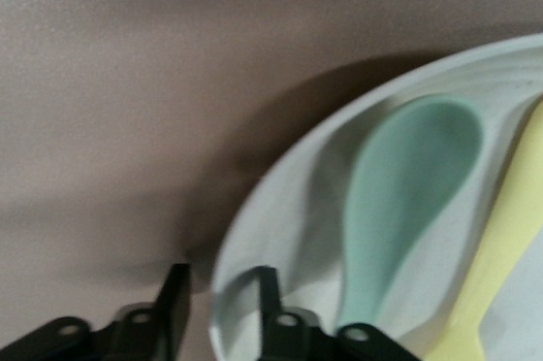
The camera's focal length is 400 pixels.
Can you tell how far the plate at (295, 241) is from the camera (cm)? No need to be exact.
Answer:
15cm.
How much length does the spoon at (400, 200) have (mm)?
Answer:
Approximately 73mm.
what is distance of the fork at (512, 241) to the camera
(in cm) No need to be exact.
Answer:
About 15cm from the camera.
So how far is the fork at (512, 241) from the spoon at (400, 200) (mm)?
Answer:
Just about 51mm.
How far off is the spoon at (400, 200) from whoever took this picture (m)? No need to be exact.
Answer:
It's 0.14m away.
